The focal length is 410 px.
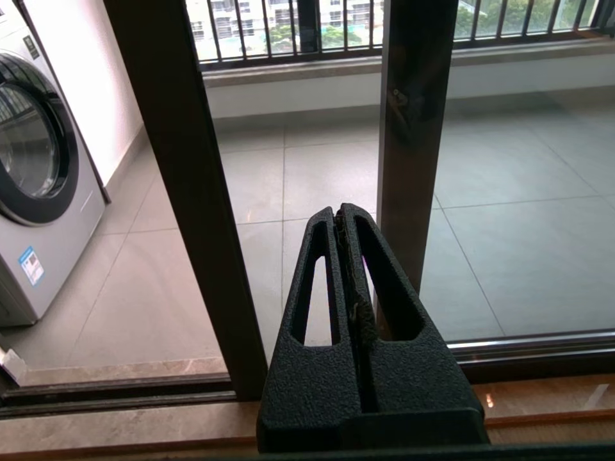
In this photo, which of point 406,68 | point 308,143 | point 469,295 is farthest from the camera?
point 308,143

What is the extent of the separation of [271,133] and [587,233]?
1.34 meters

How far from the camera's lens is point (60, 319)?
1218mm

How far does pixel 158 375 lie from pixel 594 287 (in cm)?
124.0

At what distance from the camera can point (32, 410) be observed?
0.98m

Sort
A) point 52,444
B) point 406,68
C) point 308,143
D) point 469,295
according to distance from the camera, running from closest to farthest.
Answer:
1. point 406,68
2. point 52,444
3. point 469,295
4. point 308,143

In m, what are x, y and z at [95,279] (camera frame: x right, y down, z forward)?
(-0.695, 0.160, 1.332)

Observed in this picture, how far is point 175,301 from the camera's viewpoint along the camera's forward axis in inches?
49.12

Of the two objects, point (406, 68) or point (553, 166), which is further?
point (553, 166)

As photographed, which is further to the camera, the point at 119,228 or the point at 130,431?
the point at 119,228

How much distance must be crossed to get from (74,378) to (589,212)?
154.4 centimetres

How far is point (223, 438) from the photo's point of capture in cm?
93.0

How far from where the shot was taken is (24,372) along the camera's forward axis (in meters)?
1.07

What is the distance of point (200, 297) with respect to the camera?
4.128 feet

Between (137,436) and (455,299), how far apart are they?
903mm

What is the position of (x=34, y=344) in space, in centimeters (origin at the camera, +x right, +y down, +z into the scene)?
(-78.7, 32.7, 115.8)

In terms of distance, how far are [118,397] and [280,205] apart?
86.0 centimetres

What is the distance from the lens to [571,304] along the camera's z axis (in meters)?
1.14

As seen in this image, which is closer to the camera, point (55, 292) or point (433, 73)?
point (433, 73)

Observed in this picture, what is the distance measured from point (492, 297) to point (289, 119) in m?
1.28

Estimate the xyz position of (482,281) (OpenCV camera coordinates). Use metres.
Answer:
(0.522, 0.152, 1.229)

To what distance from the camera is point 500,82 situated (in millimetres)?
1641

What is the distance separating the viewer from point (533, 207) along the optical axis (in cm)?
135.5
